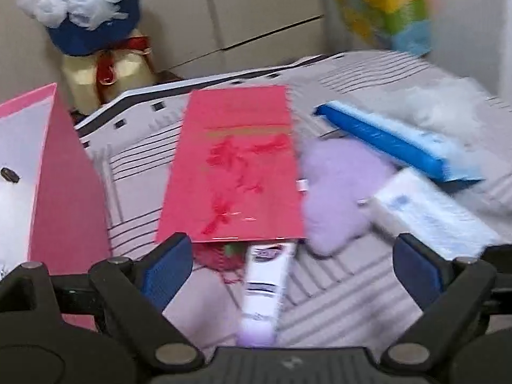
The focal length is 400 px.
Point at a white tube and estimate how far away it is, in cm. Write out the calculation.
Location: (264, 287)
Edge pixels: (243, 291), (284, 296)
Apparent span = sqrt((284 - 243)^2 + (296 - 291)^2) = 41 px
True span ≈ 2.3 cm
Distance = focal length * true span / apparent span = 400 * 2.3 / 41 = 22.4 cm
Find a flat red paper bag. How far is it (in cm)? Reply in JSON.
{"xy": [238, 163], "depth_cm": 27.5}
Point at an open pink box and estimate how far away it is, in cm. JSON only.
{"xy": [67, 179], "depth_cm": 22.7}
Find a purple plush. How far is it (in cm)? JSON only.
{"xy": [338, 192], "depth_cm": 26.4}
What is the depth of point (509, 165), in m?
0.311
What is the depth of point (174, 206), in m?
0.241
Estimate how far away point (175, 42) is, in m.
0.991
